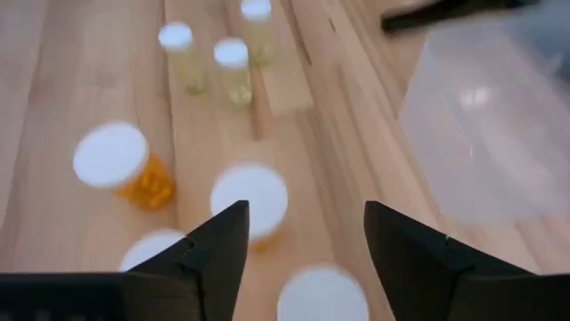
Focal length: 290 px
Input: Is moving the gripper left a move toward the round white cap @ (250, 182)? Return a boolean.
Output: true
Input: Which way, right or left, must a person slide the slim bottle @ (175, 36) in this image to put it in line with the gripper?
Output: right
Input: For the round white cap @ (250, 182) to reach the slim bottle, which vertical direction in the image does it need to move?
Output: up
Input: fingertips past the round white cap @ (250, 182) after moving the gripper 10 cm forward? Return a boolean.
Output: true
